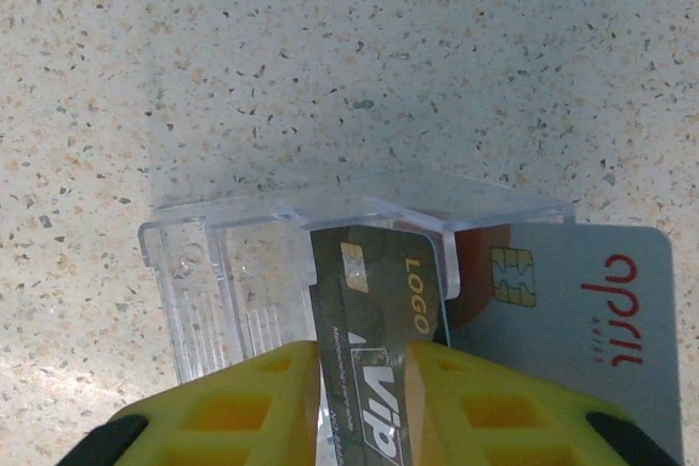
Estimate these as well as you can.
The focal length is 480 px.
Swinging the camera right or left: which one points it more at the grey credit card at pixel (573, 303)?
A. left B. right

B. right

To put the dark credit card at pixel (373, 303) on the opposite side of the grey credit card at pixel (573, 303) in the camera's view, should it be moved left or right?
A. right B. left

A. right

